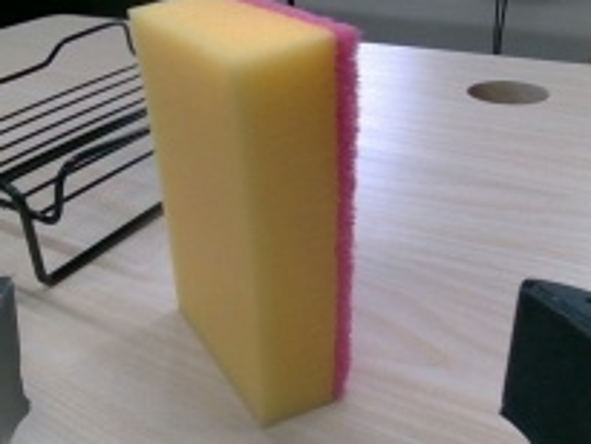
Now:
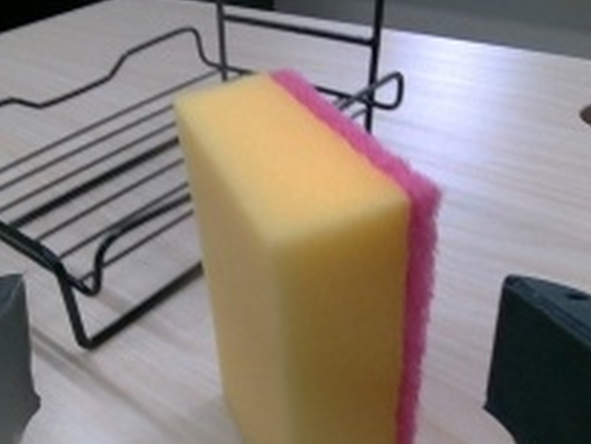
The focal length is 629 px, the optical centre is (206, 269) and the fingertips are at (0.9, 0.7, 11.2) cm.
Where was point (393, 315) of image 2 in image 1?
[329, 147]
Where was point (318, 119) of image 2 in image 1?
[256, 6]
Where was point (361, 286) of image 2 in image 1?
[303, 112]
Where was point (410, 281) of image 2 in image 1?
[340, 113]
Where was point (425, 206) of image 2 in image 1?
[347, 44]
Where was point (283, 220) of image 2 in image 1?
[238, 49]
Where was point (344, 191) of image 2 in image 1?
[284, 33]
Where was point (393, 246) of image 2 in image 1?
[325, 78]
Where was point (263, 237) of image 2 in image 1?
[223, 64]
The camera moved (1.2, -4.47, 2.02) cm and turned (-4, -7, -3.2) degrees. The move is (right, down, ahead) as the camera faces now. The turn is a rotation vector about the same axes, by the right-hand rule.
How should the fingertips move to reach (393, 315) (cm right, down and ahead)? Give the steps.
Same point in image 1: (329, 147)
Lens distortion: small
With the camera's turn undone = (329, 147) rotated by (4, 7, 3.2) degrees = (422, 105)
Shift in y = 105 - 315 = -210 px
Pixels from centre = 105 - 269 = -164 px
Depth = (focal length · move down - pixels from centre · move ahead) / shift = (629 · (-4.47) - (-164) · 2.02) / (-210) = (-2811.63 - (-331.28)) / (-210) = -2480.35 / (-210) = 11.8 cm
Right of the camera = (x - centre x) · depth / focal length = (393 - 206) · 11.8 / 629 = 3.5 cm
Down from the camera = (y - centre y) · depth / focal length = (315 - 269) · 11.8 / 629 = 0.9 cm
Offset = (right, down, depth) - fingertips = (3.5, 0.9, 11.8) - (0.9, 0.7, 11.2) = (2.6, 0.2, 0.6) cm
Would the fingertips close on that exact spot? maybe
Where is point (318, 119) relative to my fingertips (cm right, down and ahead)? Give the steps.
Same point in image 1: (256, 6)
Lens distortion: small
With the camera's turn undone = (256, 6) rotated by (4, 7, 3.2) degrees = (354, -47)
Shift in y = -47 - 119 = -166 px
Pixels from centre = -47 - 269 = -316 px
Depth = (focal length · move down - pixels from centre · move ahead) / shift = (629 · (-4.47) - (-316) · 2.02) / (-166) = (-2811.63 - (-638.32)) / (-166) = -2173.31 / (-166) = 13.1 cm
Right of the camera = (x - centre x) · depth / focal length = (318 - 206) · 13.1 / 629 = 2.3 cm
Down from the camera = (y - centre y) · depth / focal length = (119 - 269) · 13.1 / 629 = -3.1 cm
Offset = (right, down, depth) - fingertips = (2.3, -3.1, 13.1) - (0.9, 0.7, 11.2) = (1.4, -3.8, 1.9) cm
Would the fingertips close on that exact spot? no
